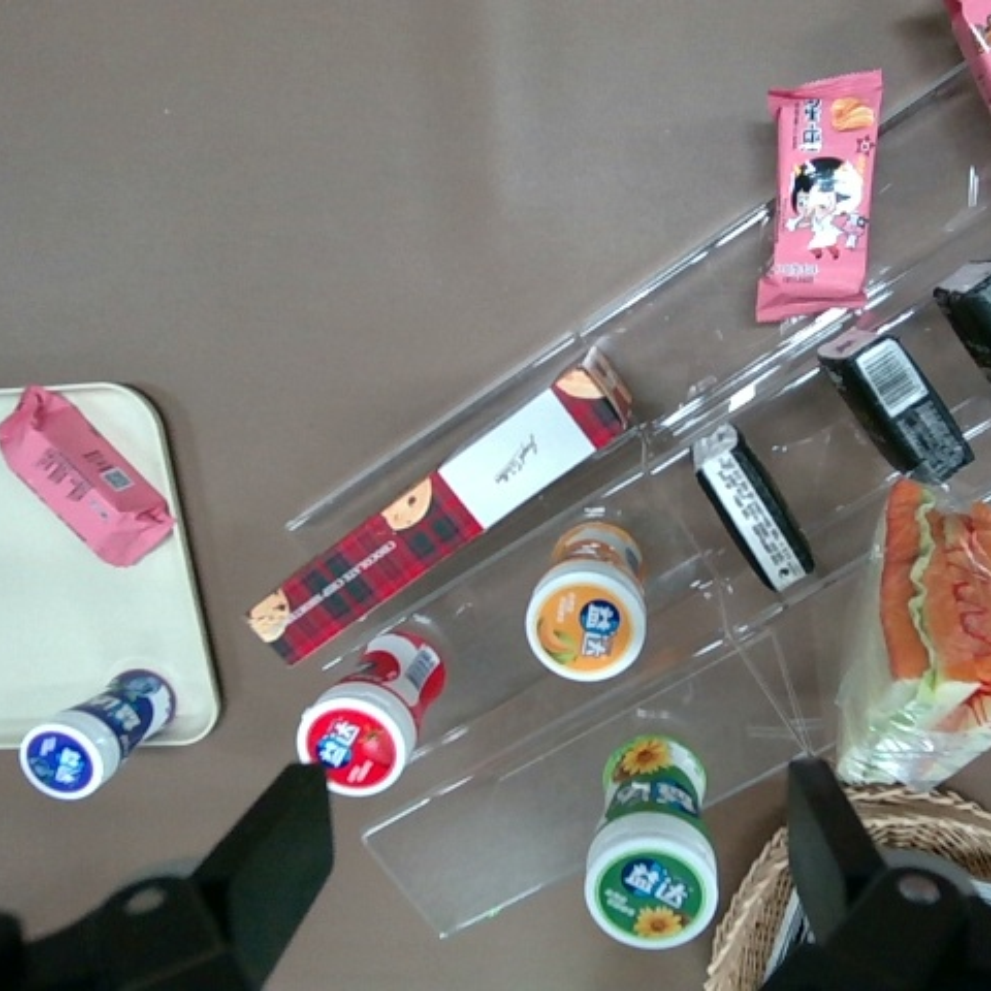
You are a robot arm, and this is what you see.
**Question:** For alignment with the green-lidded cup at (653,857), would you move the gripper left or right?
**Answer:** right

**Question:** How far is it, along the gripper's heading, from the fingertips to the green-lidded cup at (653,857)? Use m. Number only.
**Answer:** 0.154

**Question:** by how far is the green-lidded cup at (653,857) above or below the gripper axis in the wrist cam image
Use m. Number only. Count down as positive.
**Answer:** +0.114

